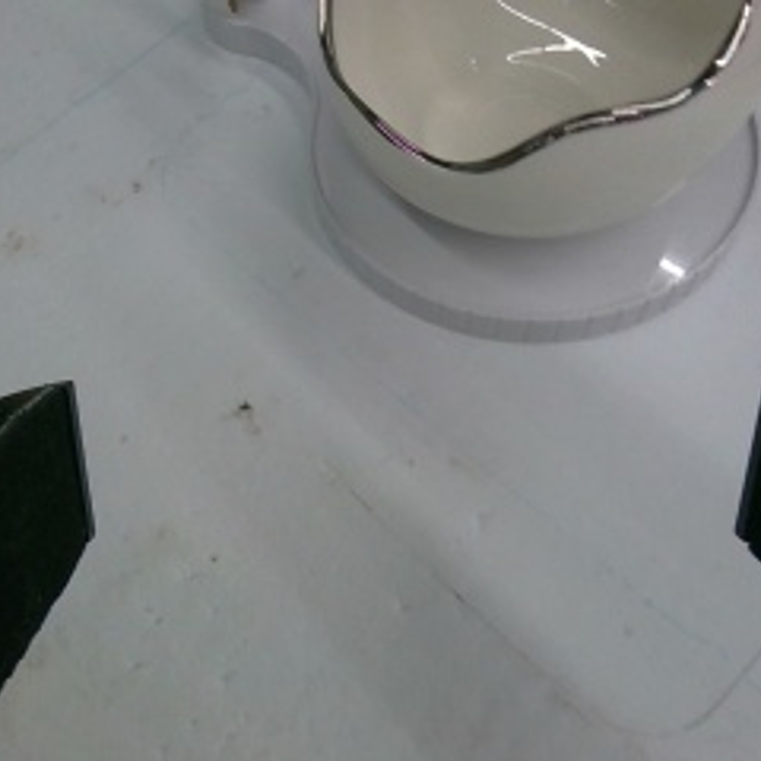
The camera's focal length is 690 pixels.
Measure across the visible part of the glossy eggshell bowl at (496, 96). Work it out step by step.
Actual span ~ 11.2 cm
Opposite edges: (340, 118), (746, 118)
Apparent span = 746 - 340 = 406 px
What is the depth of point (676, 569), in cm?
20.6
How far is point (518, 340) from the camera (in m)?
0.24
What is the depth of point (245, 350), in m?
0.25
